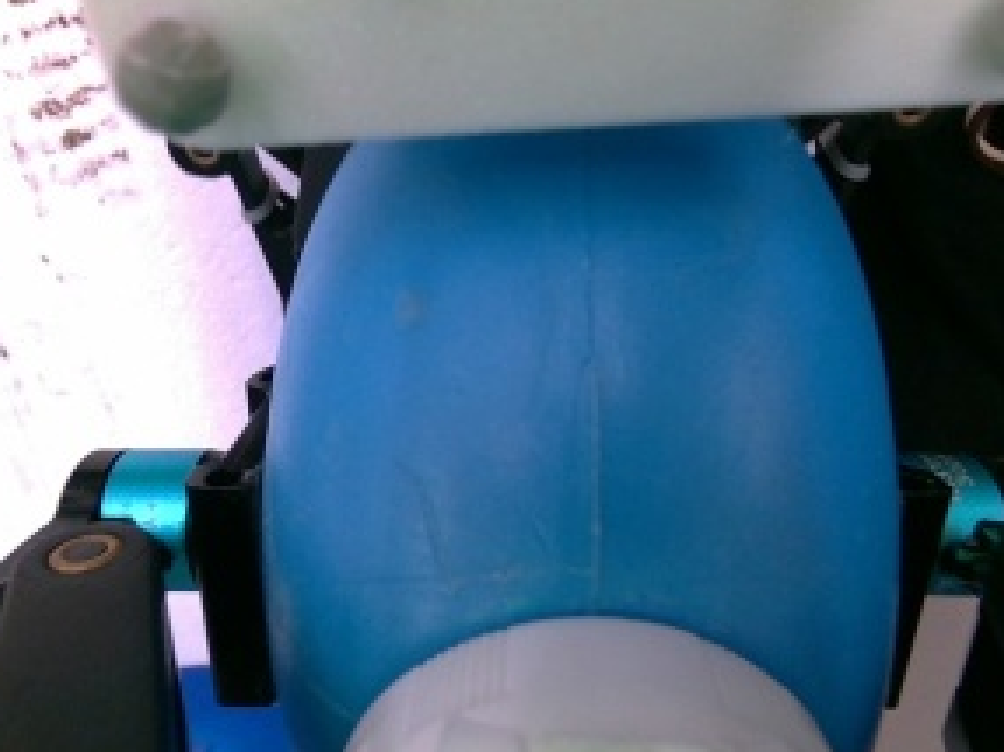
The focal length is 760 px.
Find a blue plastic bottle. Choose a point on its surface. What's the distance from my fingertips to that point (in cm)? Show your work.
Where the fingertips would meet: at (534, 438), depth ≈ 11.2 cm
Blue plastic bottle: at (582, 438), depth ≈ 6.7 cm
Ahead = object depth − fingertip depth = 6.7 − 11.2 = -4.5 cm
Right of the fingertips ≈ 0.0 cm
Down from the fingertips ≈ -0.3 cm
Distance = √(ahead² + right² + down²) = √((-4.5)² + 0.0² + (-0.3)²) = 4.5 cm
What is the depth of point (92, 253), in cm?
26.4
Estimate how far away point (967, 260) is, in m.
0.336
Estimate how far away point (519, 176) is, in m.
0.071
